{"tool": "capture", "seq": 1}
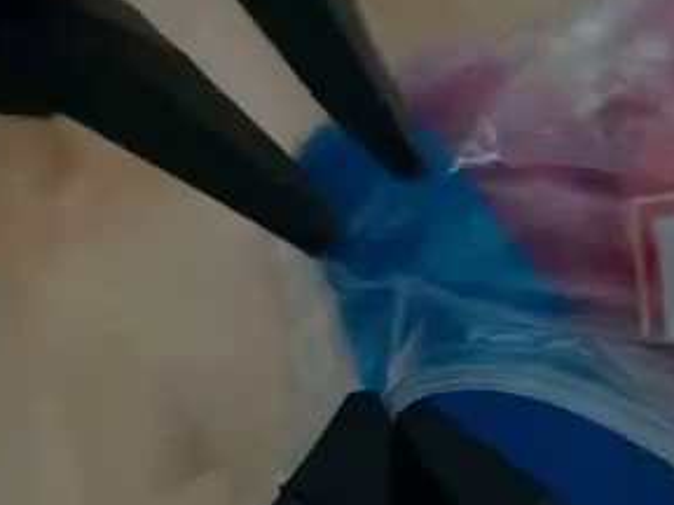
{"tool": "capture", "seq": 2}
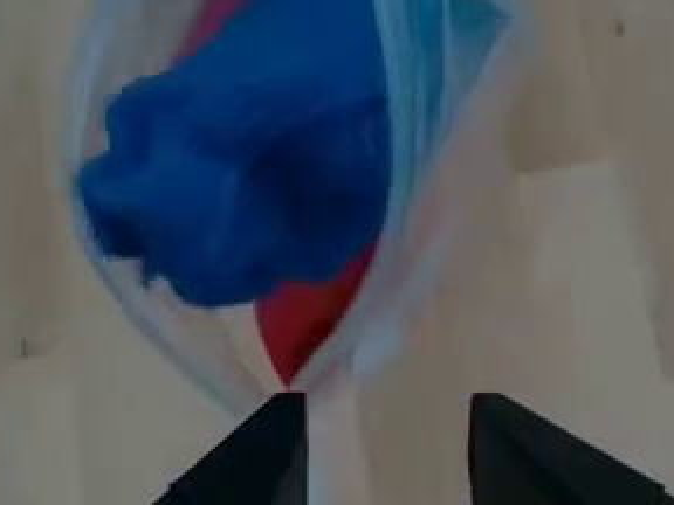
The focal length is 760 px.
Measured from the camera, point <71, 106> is 37.0 centimetres away.
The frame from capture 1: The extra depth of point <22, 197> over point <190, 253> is 6.0 centimetres.
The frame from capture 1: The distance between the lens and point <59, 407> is 24.8 centimetres.
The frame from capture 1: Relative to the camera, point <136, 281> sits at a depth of 26.4 centimetres.
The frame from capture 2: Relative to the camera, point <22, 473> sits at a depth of 33.7 centimetres.
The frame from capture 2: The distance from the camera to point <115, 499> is 32.9 centimetres.
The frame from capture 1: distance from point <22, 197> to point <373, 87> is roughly 25.1 centimetres
